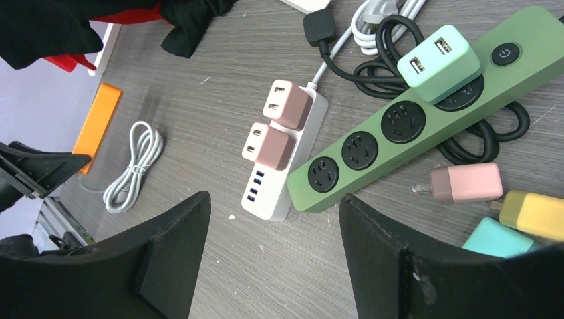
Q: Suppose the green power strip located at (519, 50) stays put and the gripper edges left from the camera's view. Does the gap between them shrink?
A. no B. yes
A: A
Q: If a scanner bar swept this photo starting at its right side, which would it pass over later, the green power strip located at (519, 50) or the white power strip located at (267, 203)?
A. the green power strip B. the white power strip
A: B
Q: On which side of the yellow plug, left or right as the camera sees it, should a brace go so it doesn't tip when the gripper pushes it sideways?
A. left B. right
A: B
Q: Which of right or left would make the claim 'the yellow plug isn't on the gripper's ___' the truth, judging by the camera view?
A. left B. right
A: A
